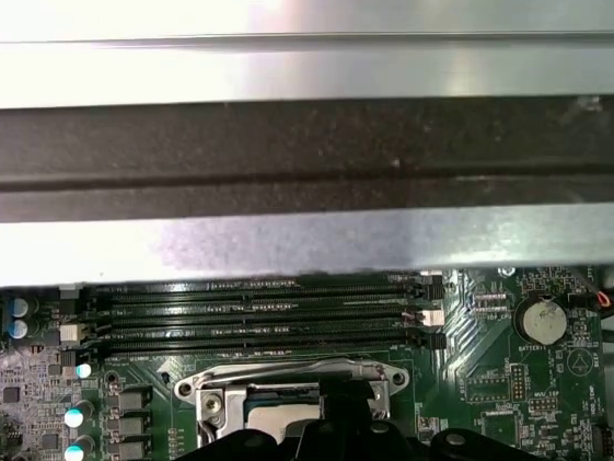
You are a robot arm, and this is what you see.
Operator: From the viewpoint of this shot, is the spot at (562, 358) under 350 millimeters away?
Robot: Yes.
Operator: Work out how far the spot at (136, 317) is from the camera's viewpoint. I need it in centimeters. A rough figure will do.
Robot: 19 centimeters.
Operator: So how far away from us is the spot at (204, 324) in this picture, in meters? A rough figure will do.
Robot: 0.19 meters.
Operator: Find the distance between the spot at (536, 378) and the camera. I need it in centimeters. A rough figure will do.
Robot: 19 centimeters.
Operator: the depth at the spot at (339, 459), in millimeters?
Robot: 93 millimeters.
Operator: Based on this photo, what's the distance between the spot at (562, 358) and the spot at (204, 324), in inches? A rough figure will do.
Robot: 6 inches.
